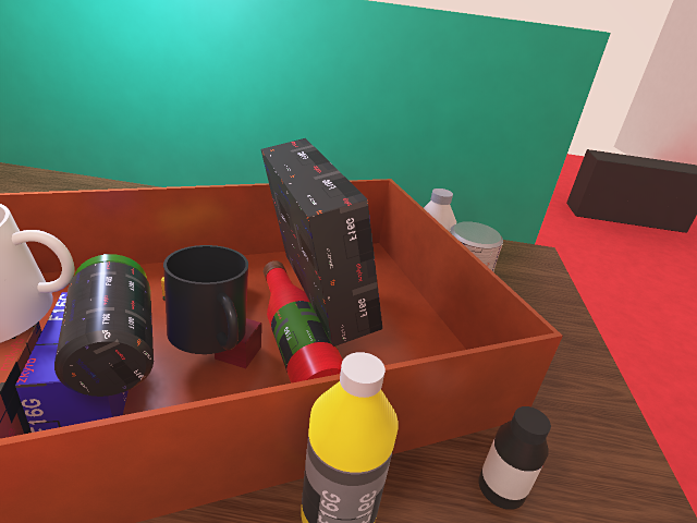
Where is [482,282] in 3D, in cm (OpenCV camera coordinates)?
(16.0, 2.5, 56.8)

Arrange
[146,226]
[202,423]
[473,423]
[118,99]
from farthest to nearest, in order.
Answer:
1. [118,99]
2. [146,226]
3. [473,423]
4. [202,423]

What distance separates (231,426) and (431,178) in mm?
752

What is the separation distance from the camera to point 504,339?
54.0 centimetres

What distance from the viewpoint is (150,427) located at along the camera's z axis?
33.9 centimetres

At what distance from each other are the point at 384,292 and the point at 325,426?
0.383 metres

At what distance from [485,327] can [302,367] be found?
23.1 cm

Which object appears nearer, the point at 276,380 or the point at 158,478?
the point at 158,478

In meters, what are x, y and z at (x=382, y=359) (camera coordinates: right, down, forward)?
(0.042, 0.119, 0.581)

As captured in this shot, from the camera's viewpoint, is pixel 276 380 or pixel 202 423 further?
pixel 276 380

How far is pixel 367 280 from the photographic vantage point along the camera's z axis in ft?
1.552

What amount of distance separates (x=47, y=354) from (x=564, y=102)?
35.78 inches

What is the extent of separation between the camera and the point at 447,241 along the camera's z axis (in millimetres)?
631

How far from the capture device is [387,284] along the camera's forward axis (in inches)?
28.41

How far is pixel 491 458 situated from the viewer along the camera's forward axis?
1.401 ft

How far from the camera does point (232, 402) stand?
35.4cm

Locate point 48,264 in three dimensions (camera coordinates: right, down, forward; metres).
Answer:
(-0.408, 0.004, 0.648)

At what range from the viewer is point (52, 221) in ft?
2.038

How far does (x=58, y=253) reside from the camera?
1.373 ft

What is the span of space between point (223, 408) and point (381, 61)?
2.450ft

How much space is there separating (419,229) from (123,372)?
446 mm

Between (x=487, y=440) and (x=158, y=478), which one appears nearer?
(x=158, y=478)

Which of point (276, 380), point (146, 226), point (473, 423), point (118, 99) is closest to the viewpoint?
point (473, 423)
